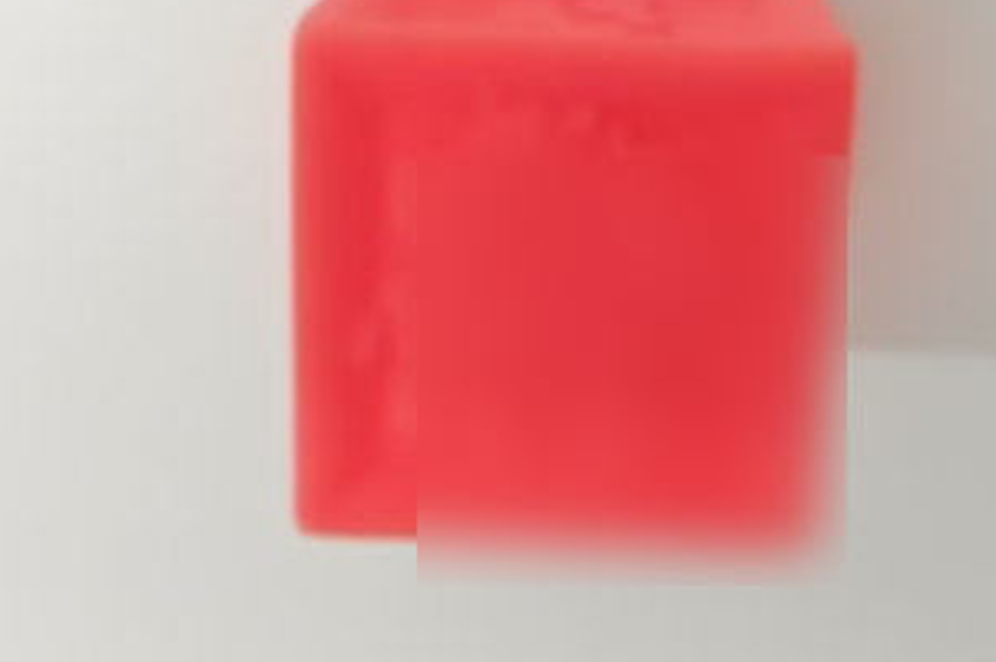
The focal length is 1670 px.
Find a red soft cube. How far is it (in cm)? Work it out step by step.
Location: (570, 147)
Edge pixels: (296, 233), (842, 242)
Span in the image = sqrt((842 - 296)^2 + (242 - 233)^2) = 546 px
Real span: about 5.3 cm
Depth = focal length * real span / span in the image = 1670 * 5.3 / 546 = 16.2 cm
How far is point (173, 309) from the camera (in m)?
0.219
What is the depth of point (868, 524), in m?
0.228
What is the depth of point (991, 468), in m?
0.225
